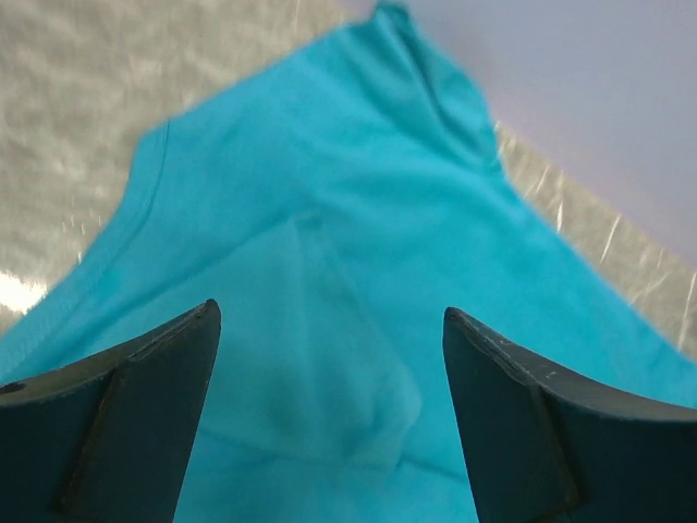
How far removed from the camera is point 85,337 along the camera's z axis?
0.196 metres

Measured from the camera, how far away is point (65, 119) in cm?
20.9

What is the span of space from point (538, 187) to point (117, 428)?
37.7cm

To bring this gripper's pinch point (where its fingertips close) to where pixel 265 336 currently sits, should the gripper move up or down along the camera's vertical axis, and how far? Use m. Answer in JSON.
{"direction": "down", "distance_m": 0.022}

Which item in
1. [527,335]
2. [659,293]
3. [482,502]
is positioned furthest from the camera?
[659,293]

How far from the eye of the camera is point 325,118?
272 millimetres

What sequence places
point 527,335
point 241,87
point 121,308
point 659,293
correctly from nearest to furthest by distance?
point 121,308 < point 241,87 < point 527,335 < point 659,293

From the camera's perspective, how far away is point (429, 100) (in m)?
0.297

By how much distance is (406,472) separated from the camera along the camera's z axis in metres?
0.264

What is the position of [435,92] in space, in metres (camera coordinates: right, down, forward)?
(0.063, -0.124, 0.305)

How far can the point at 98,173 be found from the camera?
212 mm

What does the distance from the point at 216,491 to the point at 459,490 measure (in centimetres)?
16.0

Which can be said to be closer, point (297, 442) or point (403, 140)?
point (297, 442)

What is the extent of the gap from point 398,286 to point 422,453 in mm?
108

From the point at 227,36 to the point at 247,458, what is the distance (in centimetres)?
24.4

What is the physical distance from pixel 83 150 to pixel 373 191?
16.6cm

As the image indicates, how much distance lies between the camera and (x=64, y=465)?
0.069m

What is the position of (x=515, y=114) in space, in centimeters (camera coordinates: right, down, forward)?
(14.2, -12.5, 35.6)

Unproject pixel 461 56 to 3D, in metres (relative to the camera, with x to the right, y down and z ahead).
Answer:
(0.086, -0.157, 0.320)

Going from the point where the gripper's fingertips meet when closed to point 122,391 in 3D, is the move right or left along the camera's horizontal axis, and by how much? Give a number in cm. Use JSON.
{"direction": "left", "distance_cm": 4.0}

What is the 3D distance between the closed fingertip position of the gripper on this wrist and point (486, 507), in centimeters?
7.4

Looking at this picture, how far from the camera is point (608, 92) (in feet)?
1.011

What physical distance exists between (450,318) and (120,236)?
0.164 m

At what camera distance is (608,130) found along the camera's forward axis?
339 millimetres

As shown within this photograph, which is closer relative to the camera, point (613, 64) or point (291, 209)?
point (291, 209)

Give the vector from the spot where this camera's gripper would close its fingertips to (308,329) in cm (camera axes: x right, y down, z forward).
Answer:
(-1.6, 2.1, 10.1)

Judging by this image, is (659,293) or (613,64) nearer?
(613,64)
